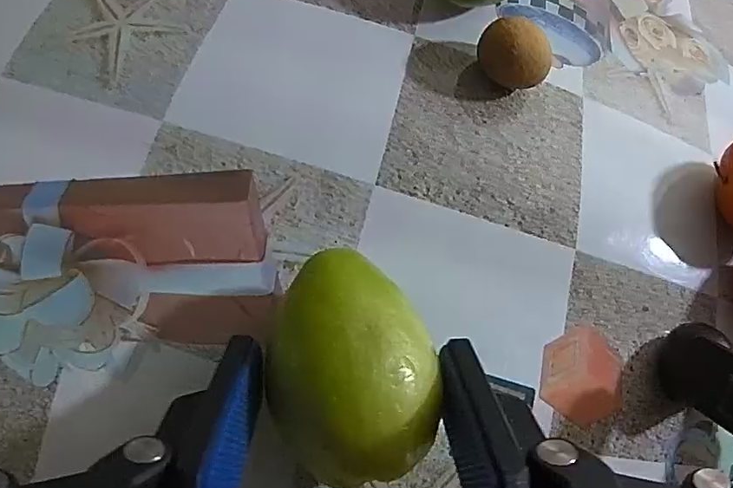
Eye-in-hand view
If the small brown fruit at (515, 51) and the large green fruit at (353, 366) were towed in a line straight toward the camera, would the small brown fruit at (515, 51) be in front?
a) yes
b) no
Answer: b
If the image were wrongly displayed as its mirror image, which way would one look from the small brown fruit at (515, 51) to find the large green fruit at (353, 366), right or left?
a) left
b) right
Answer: b
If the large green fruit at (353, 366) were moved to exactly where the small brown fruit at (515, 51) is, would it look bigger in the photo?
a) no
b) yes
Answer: a
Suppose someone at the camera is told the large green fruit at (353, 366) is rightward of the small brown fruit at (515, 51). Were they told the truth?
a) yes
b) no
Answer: b
